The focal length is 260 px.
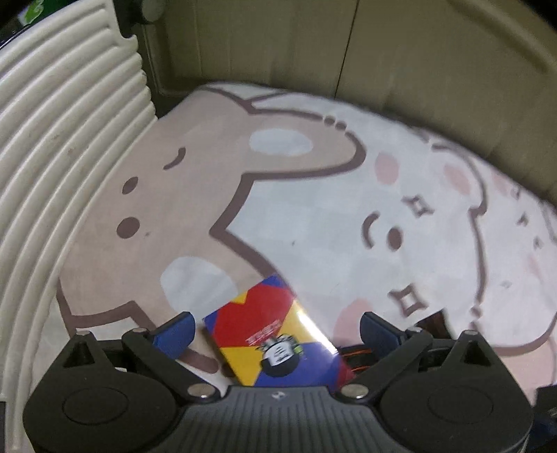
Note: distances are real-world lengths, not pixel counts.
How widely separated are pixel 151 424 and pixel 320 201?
0.21 meters

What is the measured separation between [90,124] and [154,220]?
124 mm

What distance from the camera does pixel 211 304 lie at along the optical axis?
18.1 cm

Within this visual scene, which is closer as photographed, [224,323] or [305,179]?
[224,323]

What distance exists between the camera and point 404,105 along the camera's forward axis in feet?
0.91

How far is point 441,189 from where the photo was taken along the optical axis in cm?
24.3

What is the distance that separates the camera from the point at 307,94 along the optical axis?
0.947 ft

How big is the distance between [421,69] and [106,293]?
411 mm

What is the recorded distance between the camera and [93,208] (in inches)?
8.51

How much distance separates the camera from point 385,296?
0.623 feet

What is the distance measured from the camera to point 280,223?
0.21 meters

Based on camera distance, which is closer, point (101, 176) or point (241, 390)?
point (241, 390)

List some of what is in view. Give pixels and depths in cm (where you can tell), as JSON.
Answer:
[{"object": "white ribbed suitcase", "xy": [52, 139]}, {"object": "cartoon bear mat", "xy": [348, 216], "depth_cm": 21.8}]

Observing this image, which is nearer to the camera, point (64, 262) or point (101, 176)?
point (64, 262)

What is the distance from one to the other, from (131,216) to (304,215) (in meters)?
0.16

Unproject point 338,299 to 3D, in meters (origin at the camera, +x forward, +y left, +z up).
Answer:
(0.187, -0.044, -0.032)

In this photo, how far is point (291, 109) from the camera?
0.892 ft

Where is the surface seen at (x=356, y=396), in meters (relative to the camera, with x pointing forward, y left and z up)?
(0.059, -0.020, -0.037)
